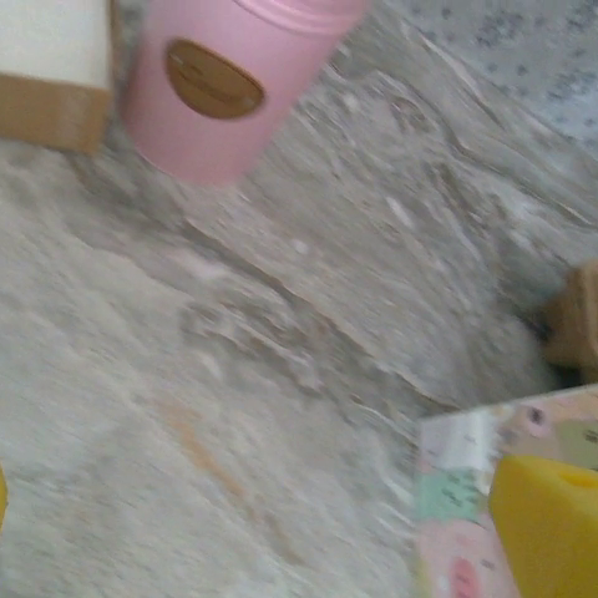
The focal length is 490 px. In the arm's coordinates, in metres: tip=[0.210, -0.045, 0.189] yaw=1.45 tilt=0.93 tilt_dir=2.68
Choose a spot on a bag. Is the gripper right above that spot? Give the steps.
Bag: pixel (589, 318)
Where the gripper would land: (98, 500)
Gap right in the image: about 0.351 m
Gap up in the image: about 0.134 m
Image right, in the arm's axes = (cos(yaw), sin(yaw)) = (cos(1.45), sin(1.45)) = (0.121, 0.993)
Image up, in the arm's axes = (-sin(yaw), cos(yaw)) = (-0.993, 0.121)
Move = gap right * image right + gap up * image up = 0.351 * (0.121, 0.993) + 0.134 * (-0.993, 0.121) = (-0.091, 0.365) m
Target = tip + move = (0.210, -0.045) + (-0.091, 0.365) = (0.119, 0.320) m
Length of the move = sqrt((-0.091)^2 + 0.365^2) = 0.376 m
Lined up (within 0.02 m)? 0.376 >= 0.02, so no
